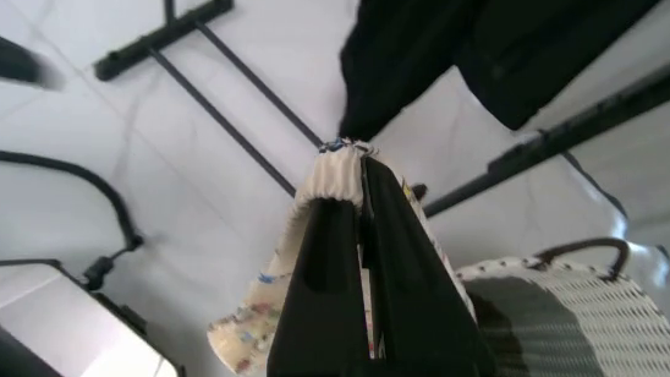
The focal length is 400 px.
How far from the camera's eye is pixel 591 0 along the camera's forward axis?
229 millimetres

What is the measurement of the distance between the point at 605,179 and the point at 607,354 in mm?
741

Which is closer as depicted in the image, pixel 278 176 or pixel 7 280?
pixel 7 280

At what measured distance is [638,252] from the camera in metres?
1.286

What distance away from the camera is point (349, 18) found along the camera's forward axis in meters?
1.188

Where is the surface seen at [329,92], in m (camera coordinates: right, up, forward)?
(-0.015, 0.262, 1.080)

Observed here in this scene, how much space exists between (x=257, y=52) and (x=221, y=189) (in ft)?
1.297

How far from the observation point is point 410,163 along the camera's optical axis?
1096 millimetres

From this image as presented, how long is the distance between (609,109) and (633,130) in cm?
87.8

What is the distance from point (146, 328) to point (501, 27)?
79.3cm

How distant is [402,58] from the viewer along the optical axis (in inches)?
17.45

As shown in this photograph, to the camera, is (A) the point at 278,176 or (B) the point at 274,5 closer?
(A) the point at 278,176

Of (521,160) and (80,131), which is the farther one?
(80,131)

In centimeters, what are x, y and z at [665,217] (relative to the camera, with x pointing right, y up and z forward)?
(96.5, -8.4, 117.6)

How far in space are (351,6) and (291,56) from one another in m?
0.292

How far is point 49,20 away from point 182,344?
2.606 ft

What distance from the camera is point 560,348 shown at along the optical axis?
0.767 meters

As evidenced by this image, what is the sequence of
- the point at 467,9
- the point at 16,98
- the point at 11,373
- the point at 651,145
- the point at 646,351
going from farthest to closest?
the point at 651,145 → the point at 16,98 → the point at 646,351 → the point at 11,373 → the point at 467,9

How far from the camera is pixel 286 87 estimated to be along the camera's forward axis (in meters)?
1.039

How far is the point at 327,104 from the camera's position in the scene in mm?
1064

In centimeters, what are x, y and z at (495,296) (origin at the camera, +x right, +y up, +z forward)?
(32.2, -21.7, 80.8)

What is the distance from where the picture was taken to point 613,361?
698mm

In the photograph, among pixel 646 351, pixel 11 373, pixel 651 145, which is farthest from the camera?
pixel 651 145
